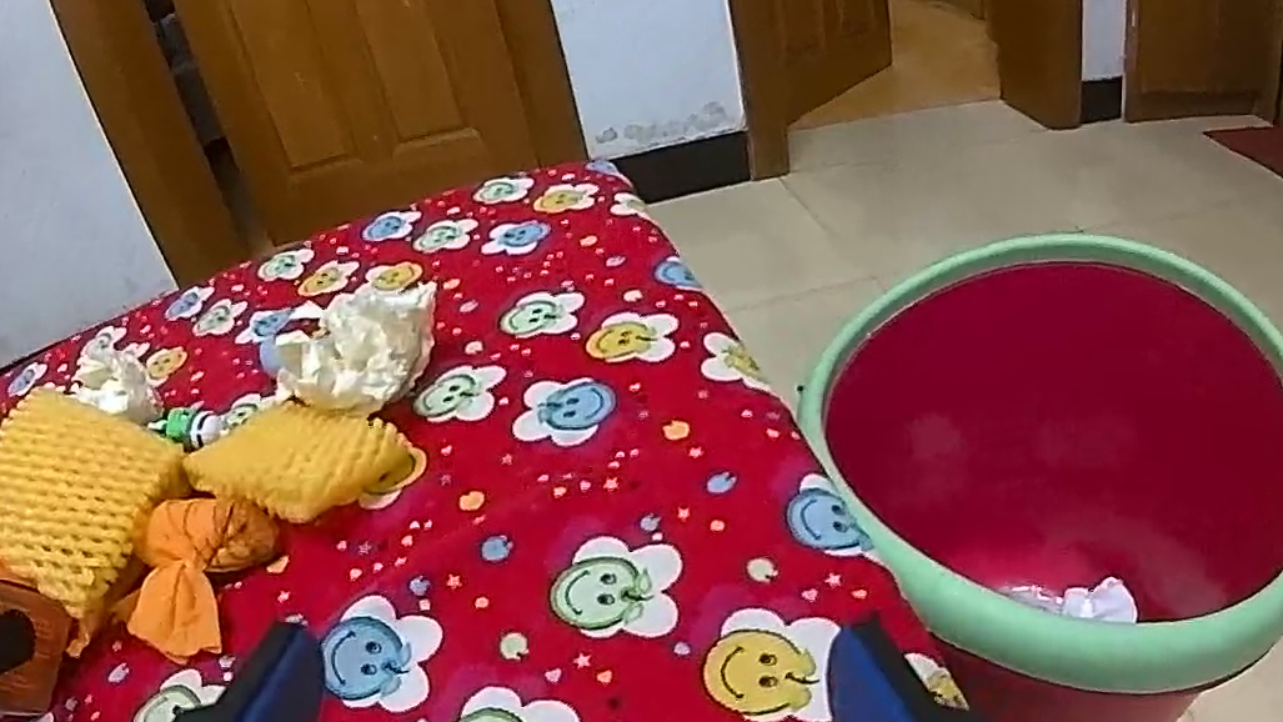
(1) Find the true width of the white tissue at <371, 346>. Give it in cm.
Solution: around 6.3 centimetres
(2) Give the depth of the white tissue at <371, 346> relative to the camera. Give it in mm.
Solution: around 293 millimetres
